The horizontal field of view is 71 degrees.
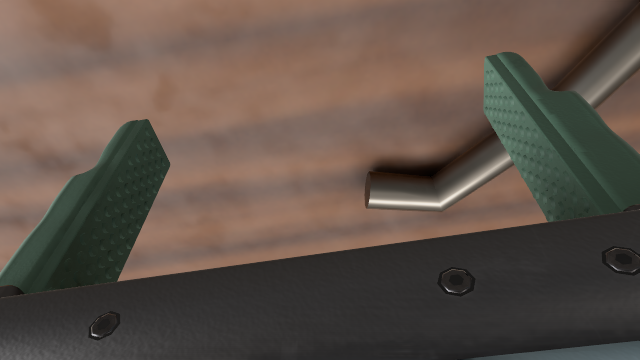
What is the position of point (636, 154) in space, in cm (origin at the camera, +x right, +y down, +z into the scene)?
(6.3, -0.5, 9.0)

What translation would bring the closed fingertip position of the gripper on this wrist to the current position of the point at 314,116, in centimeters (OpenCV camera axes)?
(-0.1, -1.6, 11.4)

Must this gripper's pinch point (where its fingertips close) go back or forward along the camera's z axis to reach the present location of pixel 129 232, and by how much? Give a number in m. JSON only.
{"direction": "back", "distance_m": 0.021}

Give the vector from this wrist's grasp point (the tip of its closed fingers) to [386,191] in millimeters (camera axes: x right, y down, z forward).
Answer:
(42, 29, 123)

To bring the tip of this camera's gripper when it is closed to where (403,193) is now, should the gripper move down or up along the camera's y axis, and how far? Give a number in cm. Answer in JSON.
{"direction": "down", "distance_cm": 3.0}

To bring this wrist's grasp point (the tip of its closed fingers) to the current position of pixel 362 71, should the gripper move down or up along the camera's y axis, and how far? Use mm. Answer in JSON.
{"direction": "up", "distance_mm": 38}

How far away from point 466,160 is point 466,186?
0.02m

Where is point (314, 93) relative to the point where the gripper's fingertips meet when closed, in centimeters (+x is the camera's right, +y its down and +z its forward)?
(-0.1, -2.7, 10.5)

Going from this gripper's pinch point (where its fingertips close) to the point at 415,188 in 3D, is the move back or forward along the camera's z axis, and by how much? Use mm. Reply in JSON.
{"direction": "forward", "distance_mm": 124}

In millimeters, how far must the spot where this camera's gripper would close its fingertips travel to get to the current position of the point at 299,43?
101

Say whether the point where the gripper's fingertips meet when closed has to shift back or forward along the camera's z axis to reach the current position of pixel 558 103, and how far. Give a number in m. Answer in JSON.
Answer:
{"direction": "back", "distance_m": 0.043}

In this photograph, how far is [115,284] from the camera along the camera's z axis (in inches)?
2.82

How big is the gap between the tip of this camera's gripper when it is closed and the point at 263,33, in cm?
10.4

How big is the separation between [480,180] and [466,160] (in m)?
0.01

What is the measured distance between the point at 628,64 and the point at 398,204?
0.454 feet

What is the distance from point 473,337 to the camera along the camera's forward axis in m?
0.05

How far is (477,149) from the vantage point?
265 millimetres

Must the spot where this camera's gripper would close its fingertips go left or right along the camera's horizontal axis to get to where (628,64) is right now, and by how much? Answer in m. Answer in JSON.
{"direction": "right", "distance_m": 0.154}

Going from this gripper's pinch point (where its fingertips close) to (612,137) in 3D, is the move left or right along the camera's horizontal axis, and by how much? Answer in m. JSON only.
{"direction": "right", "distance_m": 0.064}

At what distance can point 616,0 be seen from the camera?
225 mm
